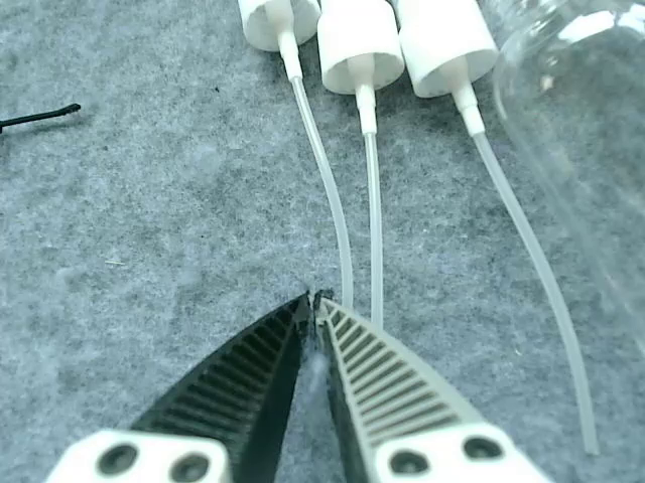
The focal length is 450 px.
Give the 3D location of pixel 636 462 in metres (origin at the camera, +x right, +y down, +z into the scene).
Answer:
(0.083, 0.059, 0.119)

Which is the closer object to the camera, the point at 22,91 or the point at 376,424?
the point at 376,424

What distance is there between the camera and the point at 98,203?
0.153 meters

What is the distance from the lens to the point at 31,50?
16.1 centimetres

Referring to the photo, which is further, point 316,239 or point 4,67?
point 4,67

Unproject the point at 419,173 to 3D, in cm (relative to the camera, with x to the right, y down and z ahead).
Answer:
(2.9, -2.0, 13.4)

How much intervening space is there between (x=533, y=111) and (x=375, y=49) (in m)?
0.049

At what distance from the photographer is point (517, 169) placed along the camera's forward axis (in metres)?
0.129

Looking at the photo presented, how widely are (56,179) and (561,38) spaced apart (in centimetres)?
16.5

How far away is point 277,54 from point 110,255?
0.085 metres

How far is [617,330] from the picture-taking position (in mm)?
122

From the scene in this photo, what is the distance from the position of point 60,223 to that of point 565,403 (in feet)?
0.542

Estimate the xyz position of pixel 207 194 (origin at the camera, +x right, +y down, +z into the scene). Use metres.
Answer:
(-0.037, -0.015, 0.146)

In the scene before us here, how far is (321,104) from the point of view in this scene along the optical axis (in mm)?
140

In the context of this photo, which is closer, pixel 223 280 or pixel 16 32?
pixel 223 280

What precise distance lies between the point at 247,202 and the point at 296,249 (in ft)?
0.071

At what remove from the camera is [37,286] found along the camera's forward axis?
0.155 m

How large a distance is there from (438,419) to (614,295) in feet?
0.239

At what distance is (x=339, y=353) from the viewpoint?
10.3 centimetres

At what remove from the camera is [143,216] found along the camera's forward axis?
149mm

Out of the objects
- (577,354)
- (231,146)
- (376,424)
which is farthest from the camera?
(231,146)

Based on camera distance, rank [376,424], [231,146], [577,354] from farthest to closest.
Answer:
[231,146]
[577,354]
[376,424]

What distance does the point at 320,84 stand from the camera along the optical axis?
14.1 cm
